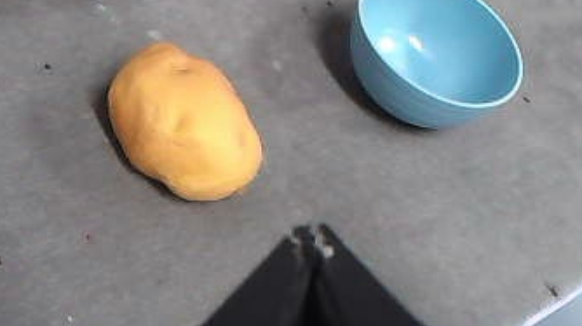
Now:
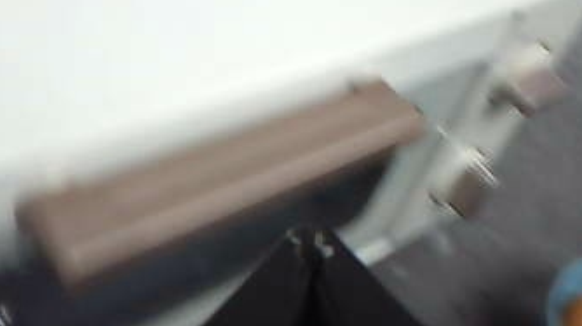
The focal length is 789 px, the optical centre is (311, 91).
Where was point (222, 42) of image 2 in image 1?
out of view
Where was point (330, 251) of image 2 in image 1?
on the gripper
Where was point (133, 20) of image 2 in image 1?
out of view
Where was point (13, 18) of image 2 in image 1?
out of view
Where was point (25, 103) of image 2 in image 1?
out of view
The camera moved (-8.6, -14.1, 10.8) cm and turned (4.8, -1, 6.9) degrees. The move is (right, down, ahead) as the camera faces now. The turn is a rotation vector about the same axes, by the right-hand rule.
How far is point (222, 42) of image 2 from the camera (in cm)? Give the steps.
In image 1: out of view, so can't triangulate
Estimated depth ≈ 26.6 cm
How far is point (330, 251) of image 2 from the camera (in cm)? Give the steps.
In image 1: it moves with the camera, so can't triangulate
Estimated depth ≈ 11.8 cm
